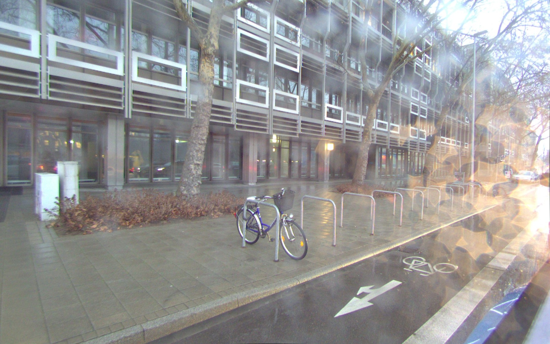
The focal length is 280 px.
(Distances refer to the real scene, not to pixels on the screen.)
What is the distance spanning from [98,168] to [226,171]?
24.6 ft

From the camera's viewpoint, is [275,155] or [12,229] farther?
[275,155]

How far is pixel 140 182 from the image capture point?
49.6 feet

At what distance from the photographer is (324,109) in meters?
19.4

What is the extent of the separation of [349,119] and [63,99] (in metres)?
17.5

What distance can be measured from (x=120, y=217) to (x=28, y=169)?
9.33 m

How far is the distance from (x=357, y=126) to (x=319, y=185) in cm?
696

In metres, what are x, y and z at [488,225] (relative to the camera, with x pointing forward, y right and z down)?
(7.94, 6.08, 1.52)

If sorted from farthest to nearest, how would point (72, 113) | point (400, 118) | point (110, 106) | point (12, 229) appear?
point (400, 118)
point (72, 113)
point (110, 106)
point (12, 229)

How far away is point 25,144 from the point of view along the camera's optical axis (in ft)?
39.8

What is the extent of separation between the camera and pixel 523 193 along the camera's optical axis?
18967mm

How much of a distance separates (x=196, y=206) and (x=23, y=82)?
7.60 metres

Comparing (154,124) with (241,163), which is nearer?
(154,124)

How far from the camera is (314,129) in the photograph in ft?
61.0

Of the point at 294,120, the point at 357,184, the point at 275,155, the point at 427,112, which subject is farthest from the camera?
the point at 427,112

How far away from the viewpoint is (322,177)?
72.8 ft

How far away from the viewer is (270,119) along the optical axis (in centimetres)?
1588

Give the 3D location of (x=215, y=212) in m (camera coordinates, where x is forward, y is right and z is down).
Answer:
(7.77, -1.53, 1.16)

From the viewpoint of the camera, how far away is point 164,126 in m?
16.2

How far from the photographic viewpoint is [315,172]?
91.0ft

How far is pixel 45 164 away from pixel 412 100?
101ft

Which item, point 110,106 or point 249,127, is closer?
point 110,106

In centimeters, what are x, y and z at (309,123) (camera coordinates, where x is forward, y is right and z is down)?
(1850, 251, -285)
